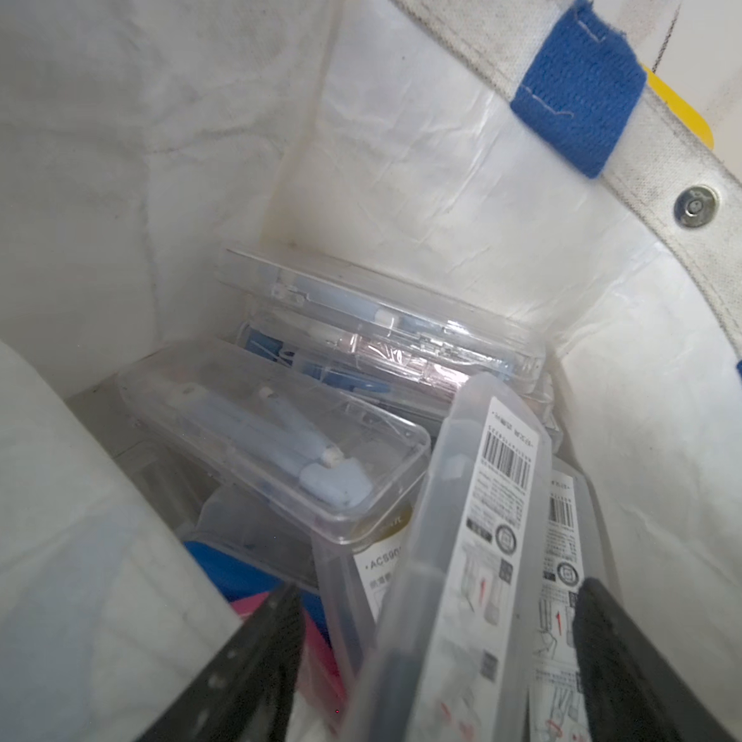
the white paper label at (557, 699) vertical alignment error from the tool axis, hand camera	down by 5 centimeters
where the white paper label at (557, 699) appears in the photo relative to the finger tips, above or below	below
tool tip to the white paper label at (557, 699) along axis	1 centimeter
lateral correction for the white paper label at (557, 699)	right by 4 centimeters
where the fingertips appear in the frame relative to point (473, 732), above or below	above
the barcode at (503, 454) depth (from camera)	15 centimeters
